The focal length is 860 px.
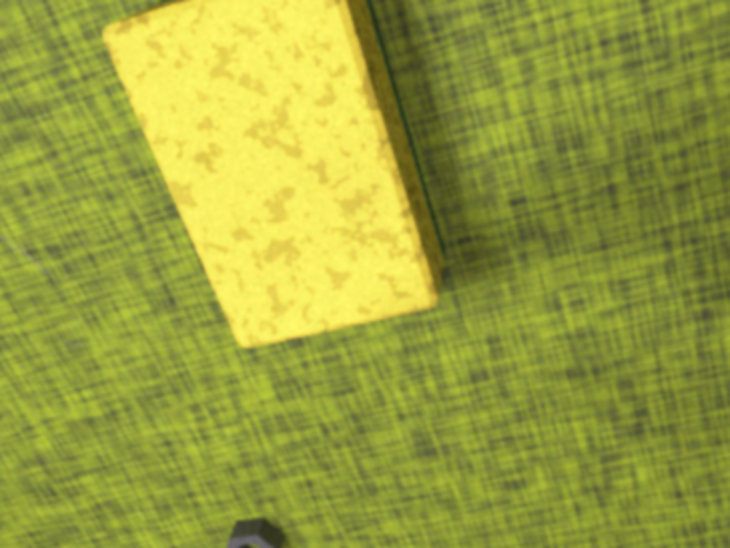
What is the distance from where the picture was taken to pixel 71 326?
0.294 meters

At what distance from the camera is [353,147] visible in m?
0.216

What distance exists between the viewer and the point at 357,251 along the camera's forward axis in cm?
22.8

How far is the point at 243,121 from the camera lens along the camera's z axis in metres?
0.217

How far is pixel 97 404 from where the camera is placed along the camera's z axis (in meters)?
0.307

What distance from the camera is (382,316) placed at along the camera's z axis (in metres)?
0.236

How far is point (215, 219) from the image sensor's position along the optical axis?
23.0 cm

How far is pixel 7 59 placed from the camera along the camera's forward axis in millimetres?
256

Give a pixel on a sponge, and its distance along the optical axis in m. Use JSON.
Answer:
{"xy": [285, 147], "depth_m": 0.218}
